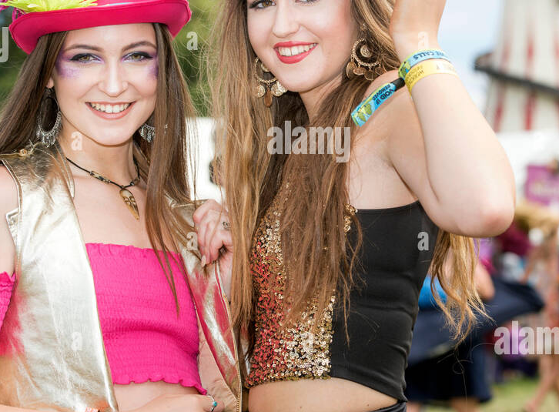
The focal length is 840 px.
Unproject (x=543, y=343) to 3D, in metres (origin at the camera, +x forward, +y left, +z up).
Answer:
(8.99, -2.83, -1.47)

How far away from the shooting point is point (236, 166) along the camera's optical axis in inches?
84.6

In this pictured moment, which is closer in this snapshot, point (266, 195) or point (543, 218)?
point (266, 195)

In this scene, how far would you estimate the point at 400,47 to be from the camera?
1.70m

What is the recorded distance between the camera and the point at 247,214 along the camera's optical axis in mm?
2047

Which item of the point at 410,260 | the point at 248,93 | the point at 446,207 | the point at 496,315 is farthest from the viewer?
the point at 496,315

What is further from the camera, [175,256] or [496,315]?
[496,315]

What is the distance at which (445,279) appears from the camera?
227cm

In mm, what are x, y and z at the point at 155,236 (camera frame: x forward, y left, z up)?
(2131, 310, -77)

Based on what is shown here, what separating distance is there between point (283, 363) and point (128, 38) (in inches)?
35.1

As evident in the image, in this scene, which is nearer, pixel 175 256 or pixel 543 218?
pixel 175 256

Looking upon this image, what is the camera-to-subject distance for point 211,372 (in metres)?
2.24

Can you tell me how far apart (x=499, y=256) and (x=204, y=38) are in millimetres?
9167

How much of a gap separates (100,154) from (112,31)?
0.32m

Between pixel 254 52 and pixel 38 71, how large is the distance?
57 centimetres

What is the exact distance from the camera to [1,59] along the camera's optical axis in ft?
10.5

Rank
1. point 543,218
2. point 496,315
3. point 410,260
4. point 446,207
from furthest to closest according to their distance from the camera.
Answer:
point 543,218 → point 496,315 → point 410,260 → point 446,207

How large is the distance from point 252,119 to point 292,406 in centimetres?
77

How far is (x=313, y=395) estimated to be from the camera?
1889mm

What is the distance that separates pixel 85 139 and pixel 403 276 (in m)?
0.90

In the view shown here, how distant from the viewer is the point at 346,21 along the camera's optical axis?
2.04 metres

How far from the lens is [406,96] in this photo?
5.99ft

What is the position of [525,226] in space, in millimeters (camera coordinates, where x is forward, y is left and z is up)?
(10546, -3105, -262)
